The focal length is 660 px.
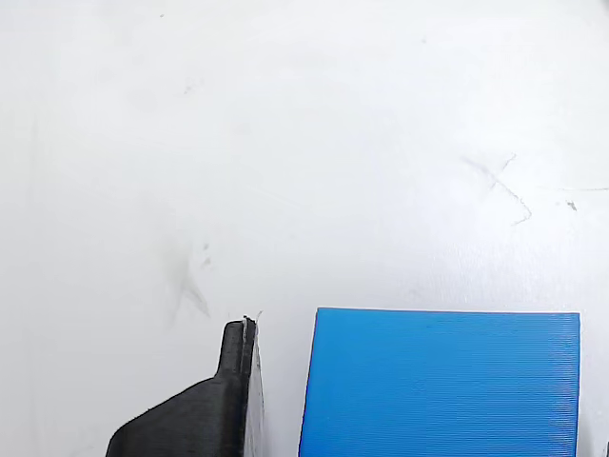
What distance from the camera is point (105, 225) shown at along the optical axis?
0.21m

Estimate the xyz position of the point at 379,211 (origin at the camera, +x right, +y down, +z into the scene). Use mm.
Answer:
(17, -6, 194)

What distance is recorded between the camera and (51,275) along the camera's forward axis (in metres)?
0.21

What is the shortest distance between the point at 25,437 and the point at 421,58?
185mm

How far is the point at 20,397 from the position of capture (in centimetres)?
19.0

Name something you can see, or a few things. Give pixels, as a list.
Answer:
- cube [442,382]

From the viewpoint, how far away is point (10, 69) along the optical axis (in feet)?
0.84

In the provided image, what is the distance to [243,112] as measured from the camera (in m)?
0.22

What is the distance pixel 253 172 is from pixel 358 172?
0.110 ft

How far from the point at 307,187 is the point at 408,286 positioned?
0.148 feet

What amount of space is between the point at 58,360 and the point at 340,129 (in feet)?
0.39

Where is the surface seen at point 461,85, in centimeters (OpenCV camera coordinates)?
(4.6, -4.8, 20.9)

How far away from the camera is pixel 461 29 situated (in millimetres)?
219

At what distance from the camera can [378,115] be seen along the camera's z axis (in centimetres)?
20.9

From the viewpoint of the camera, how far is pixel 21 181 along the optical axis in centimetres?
22.8
